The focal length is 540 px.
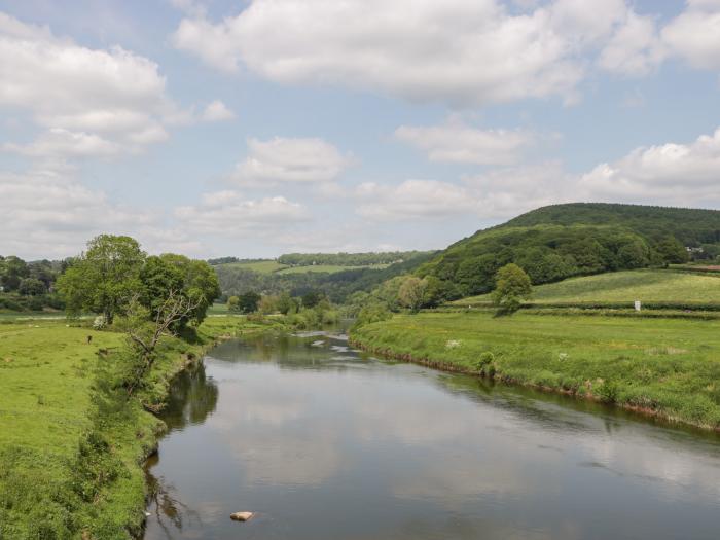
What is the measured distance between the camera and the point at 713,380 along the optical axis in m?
42.9

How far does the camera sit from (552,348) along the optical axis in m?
63.6

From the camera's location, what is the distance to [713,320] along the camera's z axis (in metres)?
74.0

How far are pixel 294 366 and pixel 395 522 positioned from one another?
2132 inches

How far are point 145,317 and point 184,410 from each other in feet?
46.1

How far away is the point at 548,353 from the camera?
204 ft

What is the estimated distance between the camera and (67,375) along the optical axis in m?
42.6

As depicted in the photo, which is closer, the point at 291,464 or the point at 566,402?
the point at 291,464

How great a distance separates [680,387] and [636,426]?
643cm

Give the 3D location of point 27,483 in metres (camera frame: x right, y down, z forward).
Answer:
(-12.17, 7.83, 19.73)

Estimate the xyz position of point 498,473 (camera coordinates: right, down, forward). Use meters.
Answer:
(8.10, 11.93, 31.59)

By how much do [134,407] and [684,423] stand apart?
4166 centimetres

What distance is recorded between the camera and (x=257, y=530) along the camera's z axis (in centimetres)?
2395

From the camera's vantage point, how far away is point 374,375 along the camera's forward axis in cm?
6812

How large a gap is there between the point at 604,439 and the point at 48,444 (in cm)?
3443

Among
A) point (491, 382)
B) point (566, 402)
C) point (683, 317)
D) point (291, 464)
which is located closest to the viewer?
point (291, 464)

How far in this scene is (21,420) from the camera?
27.1 m

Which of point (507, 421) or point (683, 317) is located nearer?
point (507, 421)

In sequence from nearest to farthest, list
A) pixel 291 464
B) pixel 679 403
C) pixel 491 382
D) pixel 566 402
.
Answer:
pixel 291 464 < pixel 679 403 < pixel 566 402 < pixel 491 382

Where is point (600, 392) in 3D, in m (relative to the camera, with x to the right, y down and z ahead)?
(22.15, 11.29, 49.75)

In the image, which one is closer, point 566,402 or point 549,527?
point 549,527

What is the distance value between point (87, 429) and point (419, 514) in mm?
17906

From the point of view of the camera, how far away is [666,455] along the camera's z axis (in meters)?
34.2
